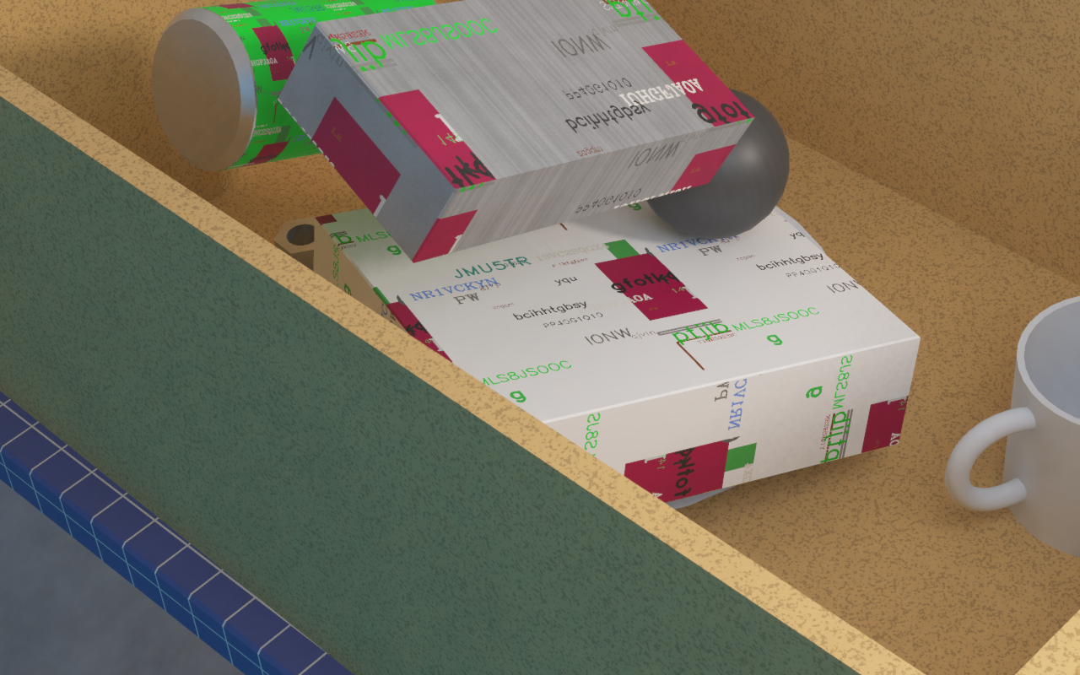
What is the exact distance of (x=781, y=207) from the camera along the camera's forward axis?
1094 millimetres

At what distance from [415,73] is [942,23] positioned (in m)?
0.317

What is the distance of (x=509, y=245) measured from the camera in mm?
940

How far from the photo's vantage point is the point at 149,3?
3.401ft

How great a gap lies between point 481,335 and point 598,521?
218 mm

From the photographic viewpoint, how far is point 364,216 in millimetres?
951

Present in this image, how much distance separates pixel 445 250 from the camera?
2.605 feet

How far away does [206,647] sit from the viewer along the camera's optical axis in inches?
65.78

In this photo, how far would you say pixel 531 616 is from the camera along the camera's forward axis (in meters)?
0.743

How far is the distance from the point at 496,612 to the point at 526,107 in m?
0.192

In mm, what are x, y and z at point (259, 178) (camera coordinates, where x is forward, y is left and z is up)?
(1140, 148, 84)

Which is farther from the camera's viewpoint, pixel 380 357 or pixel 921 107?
pixel 921 107

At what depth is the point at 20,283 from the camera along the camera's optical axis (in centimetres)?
93.6

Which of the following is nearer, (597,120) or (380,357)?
(380,357)

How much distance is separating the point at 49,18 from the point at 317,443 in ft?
1.013

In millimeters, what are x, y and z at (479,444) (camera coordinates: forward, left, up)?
(702, 20, -35)

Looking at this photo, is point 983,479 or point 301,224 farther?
point 301,224
